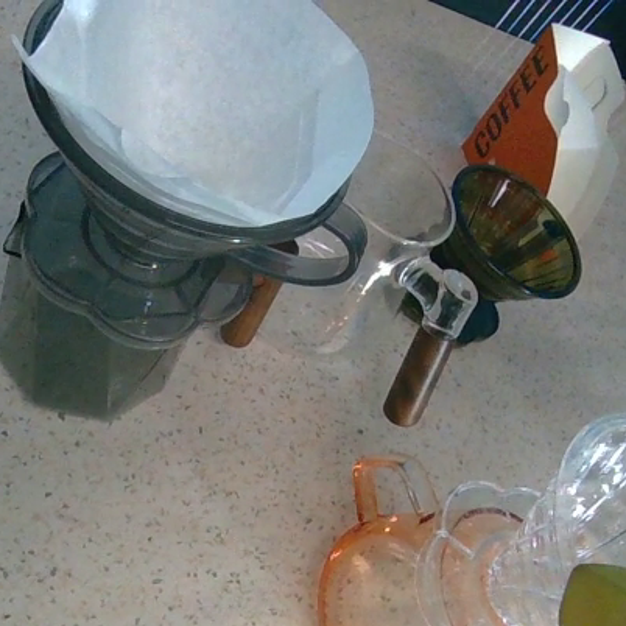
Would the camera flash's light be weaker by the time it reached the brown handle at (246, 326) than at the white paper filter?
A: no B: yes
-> B
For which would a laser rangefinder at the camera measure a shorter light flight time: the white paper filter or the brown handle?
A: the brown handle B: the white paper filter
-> B
